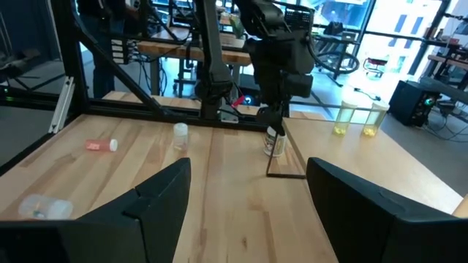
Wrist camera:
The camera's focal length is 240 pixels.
Sideways move to line up with the white cap at (61, 209), please. Report lengths in centimetres. Use a full sentence. Taken left-right from the claw, the white cap at (61, 209) is located 27 centimeters left.
How far forward until the jaws are level with the white cap at (61, 209)? Report lengths in centimetres. Use a full sentence. The forward distance from the fingertips along the gripper's axis to the white cap at (61, 209) is 20 centimeters.
